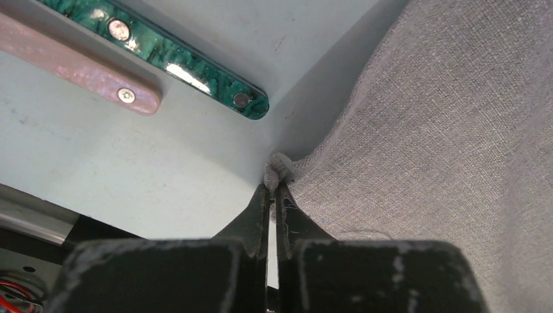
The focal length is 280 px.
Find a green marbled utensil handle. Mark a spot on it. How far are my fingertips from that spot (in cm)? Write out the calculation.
Where the fingertips would meet: at (275, 191), depth: about 14.9 cm
Green marbled utensil handle: at (104, 17), depth: about 8.9 cm
Ahead = object depth - fingertip depth = 8.9 - 14.9 = -6.0 cm
Right of the fingertips: about -5.4 cm
Down from the fingertips: about -6.3 cm
Straight-line distance = sqrt(ahead^2 + right^2 + down^2) = sqrt((-6.0)^2 + (-5.4)^2 + (-6.3)^2) = 10.2 cm
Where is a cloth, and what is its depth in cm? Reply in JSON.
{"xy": [429, 166], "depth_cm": 14.5}
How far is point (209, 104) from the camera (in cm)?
11.8
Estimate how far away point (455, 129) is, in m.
0.132
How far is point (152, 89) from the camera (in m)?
0.108
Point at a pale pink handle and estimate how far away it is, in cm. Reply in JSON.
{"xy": [23, 42], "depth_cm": 9.1}
